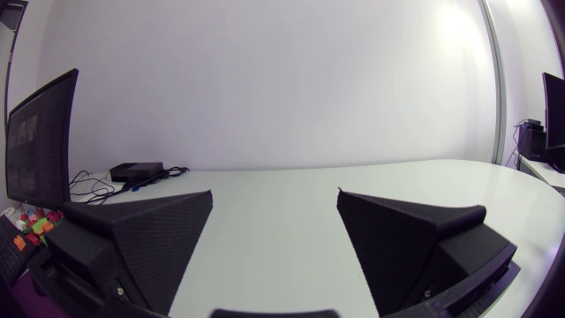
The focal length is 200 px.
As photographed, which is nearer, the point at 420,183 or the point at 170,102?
the point at 420,183

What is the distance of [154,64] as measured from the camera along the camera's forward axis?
2.374ft

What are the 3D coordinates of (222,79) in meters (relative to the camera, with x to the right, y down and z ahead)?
(-0.195, -0.251, 0.736)

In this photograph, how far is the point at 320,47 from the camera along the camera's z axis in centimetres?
69.6

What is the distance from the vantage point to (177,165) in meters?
0.824

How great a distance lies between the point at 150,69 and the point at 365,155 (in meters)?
1.009

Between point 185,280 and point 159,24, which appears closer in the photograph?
point 185,280

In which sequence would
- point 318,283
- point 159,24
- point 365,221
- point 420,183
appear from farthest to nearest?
point 159,24, point 420,183, point 318,283, point 365,221

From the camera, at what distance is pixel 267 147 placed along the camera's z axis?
789 mm

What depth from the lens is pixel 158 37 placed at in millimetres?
694

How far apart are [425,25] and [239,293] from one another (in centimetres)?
119.0

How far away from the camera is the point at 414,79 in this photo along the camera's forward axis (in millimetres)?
698

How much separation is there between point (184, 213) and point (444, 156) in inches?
45.79

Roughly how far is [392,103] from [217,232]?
2.605ft

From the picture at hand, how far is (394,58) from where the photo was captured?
68.6 centimetres

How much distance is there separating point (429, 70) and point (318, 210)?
0.833 metres

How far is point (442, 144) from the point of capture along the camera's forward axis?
2.463ft

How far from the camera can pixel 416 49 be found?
0.666 meters

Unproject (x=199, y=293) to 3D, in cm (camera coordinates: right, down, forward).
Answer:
(-10.7, 22.0, 21.9)

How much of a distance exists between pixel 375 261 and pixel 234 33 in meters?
0.815

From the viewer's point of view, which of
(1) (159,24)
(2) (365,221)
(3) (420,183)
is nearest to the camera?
(2) (365,221)

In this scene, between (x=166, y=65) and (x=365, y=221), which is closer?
(x=365, y=221)

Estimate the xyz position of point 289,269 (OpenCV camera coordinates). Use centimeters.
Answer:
(2.6, 20.2, 27.5)
